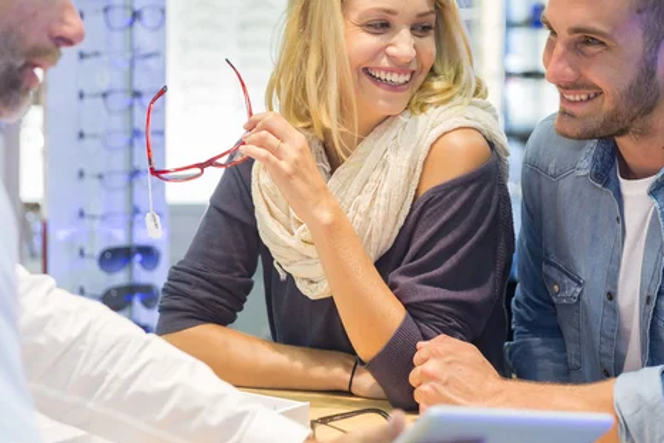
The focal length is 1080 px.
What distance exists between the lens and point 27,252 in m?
6.06

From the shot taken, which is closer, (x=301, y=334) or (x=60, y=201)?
(x=301, y=334)

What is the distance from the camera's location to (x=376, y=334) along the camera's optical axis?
2.15 m

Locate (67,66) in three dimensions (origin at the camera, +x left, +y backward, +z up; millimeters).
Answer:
(1148, -4699, 675)

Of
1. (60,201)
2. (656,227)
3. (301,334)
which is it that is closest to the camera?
(656,227)

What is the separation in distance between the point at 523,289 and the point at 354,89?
1.99 ft

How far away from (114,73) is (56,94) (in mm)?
268

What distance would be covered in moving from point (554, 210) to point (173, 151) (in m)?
4.15

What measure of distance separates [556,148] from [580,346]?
0.45 metres

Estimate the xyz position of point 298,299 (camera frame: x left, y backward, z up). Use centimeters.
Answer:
(8, -248, -18)

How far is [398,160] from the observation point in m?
2.37

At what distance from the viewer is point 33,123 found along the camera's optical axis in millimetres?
6761

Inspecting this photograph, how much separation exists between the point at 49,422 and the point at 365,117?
1051mm

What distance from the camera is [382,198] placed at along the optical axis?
233cm

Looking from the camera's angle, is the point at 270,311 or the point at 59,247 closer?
the point at 270,311

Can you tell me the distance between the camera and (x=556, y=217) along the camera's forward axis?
2.36 metres

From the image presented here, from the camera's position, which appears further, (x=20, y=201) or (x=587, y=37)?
(x=20, y=201)

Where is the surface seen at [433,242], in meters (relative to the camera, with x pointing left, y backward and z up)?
(-0.21, -2.28, -0.04)

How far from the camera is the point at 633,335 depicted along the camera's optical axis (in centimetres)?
220

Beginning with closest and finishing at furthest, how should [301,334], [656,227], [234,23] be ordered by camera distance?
[656,227] < [301,334] < [234,23]

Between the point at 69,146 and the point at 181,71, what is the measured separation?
66.6 inches

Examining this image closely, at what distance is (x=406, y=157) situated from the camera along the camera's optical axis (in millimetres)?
2367

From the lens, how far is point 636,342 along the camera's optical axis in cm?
220
